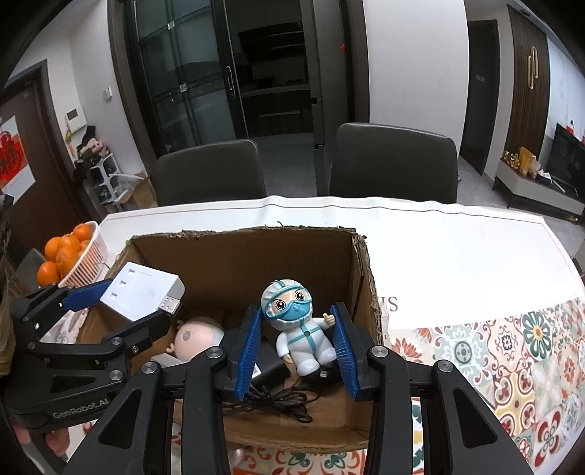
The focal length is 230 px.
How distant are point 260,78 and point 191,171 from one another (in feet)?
9.48

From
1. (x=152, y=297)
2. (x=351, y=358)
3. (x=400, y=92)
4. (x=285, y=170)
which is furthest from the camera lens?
(x=285, y=170)

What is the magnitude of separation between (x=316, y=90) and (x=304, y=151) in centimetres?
132.9

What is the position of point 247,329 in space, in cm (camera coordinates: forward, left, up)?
(9.2, 2.1, -3.4)

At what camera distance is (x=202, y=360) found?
0.231 ft

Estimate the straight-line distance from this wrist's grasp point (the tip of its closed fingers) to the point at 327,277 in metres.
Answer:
0.09

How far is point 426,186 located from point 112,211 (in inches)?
80.34

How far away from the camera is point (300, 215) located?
1.437 ft

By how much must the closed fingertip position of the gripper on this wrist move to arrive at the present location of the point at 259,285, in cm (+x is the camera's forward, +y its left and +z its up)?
(10.1, 3.9, 0.1)

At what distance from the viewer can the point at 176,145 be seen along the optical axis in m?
1.34

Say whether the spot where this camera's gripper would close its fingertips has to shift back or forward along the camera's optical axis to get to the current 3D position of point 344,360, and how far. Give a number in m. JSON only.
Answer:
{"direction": "back", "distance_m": 0.046}

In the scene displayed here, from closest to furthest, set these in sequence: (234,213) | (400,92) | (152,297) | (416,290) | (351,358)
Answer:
(351,358) → (152,297) → (416,290) → (234,213) → (400,92)

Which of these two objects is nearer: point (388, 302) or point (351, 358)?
point (351, 358)

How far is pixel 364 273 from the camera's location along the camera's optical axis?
0.483 feet

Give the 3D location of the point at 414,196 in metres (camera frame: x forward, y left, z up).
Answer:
(0.564, -0.335, 0.157)

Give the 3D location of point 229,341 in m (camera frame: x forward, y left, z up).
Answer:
(0.086, 0.028, -0.038)

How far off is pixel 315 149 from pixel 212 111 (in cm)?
74.7

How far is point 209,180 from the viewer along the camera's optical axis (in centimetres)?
55.0

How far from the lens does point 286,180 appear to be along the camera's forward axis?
1968 mm

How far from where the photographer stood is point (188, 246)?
197mm

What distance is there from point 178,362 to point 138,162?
1.73 metres

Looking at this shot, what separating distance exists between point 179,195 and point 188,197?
0.119ft

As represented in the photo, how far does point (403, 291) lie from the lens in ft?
0.96

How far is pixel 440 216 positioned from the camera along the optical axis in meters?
0.40

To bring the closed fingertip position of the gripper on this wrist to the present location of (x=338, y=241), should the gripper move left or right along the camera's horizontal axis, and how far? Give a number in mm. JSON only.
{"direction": "right", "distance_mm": 32}

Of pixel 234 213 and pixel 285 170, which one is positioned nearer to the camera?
pixel 234 213

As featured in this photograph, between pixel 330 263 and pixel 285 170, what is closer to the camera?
pixel 330 263
